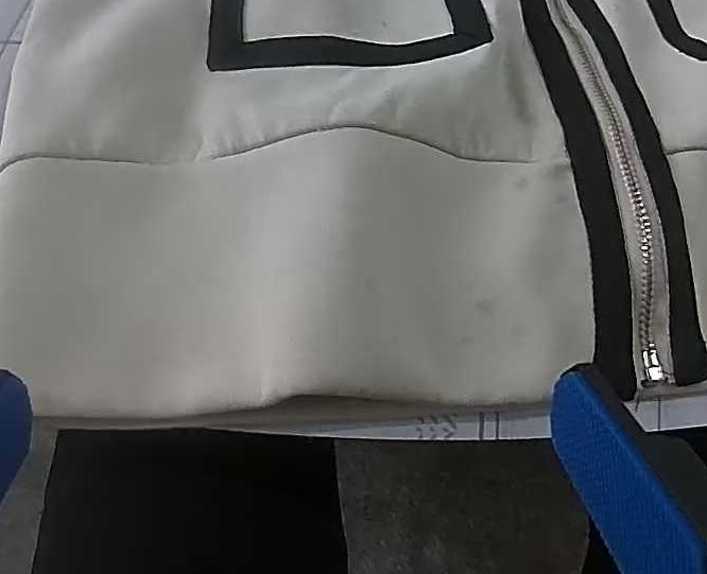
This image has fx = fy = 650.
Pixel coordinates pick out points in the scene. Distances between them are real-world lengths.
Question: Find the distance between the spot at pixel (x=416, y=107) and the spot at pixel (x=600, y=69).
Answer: approx. 9.1 centimeters

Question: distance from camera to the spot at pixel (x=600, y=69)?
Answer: approx. 25.4 centimeters

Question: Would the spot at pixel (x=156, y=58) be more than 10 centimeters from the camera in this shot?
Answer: yes

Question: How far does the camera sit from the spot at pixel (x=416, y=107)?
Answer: approx. 22.9 centimeters

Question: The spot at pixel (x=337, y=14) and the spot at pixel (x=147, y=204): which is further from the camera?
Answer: the spot at pixel (x=337, y=14)

